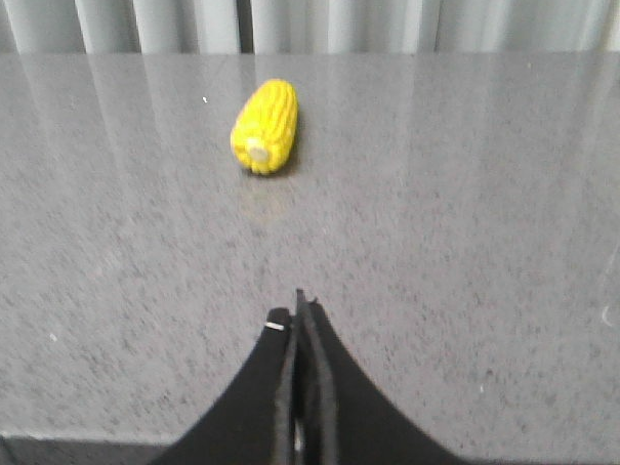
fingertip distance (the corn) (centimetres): 32.1
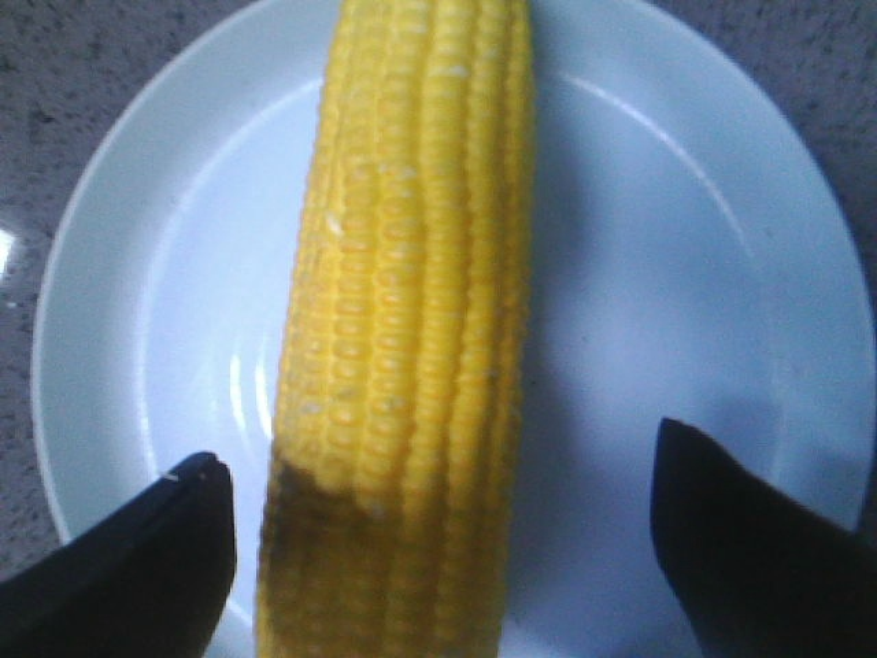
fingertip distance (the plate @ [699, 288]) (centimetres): 7.5
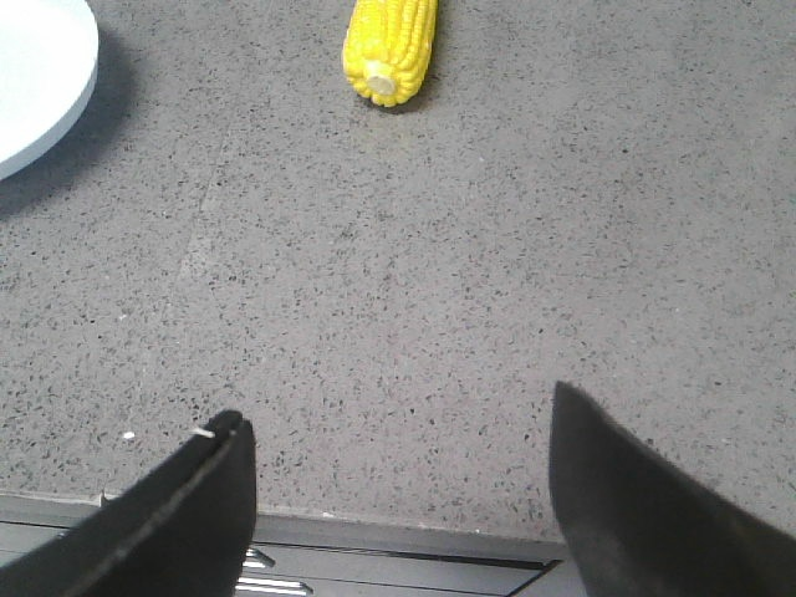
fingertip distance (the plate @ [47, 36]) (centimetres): 42.8
